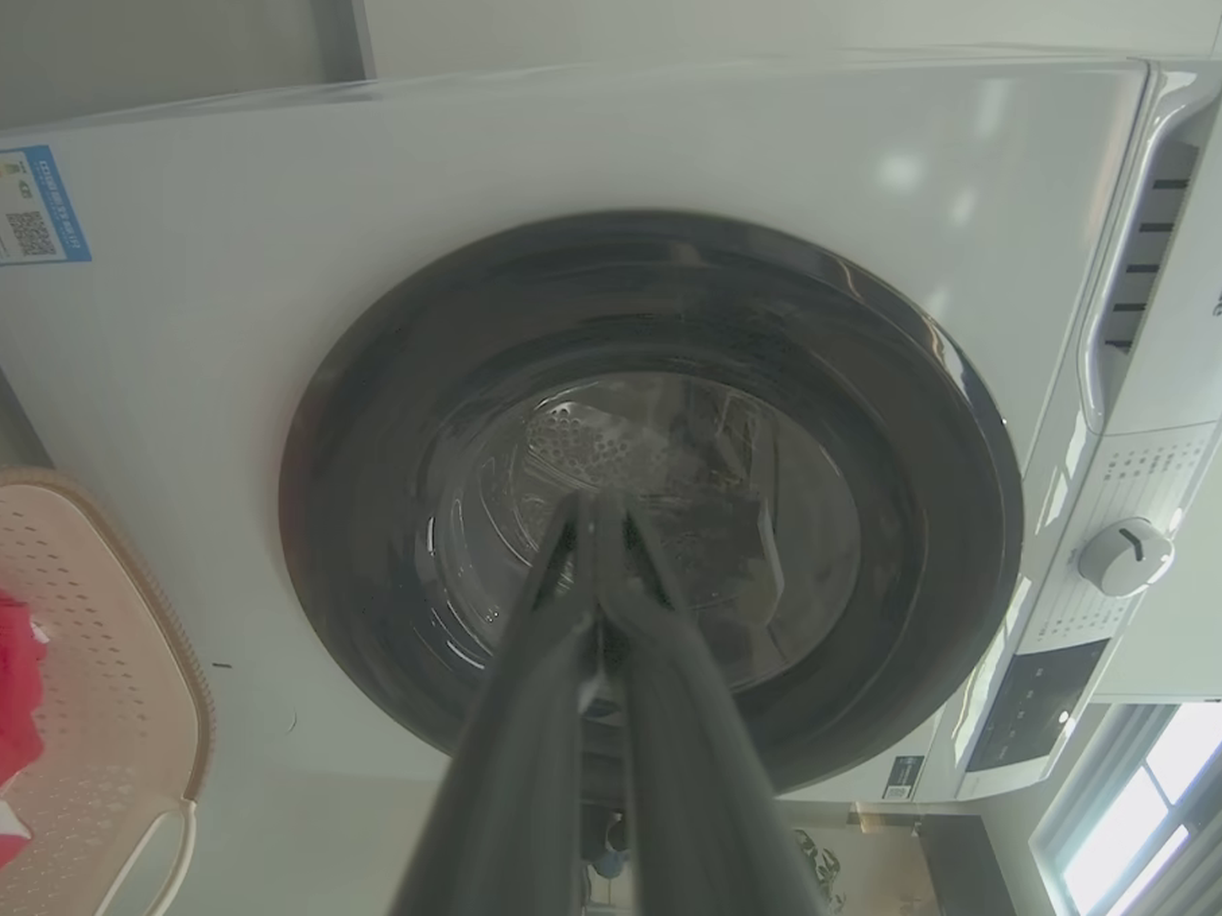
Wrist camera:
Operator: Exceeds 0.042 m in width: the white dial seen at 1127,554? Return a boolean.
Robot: True
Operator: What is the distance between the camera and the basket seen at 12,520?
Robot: 39.0 cm.
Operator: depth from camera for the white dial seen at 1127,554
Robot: 43.8 cm from the camera.
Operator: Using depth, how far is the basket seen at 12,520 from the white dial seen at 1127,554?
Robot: About 71.9 cm.
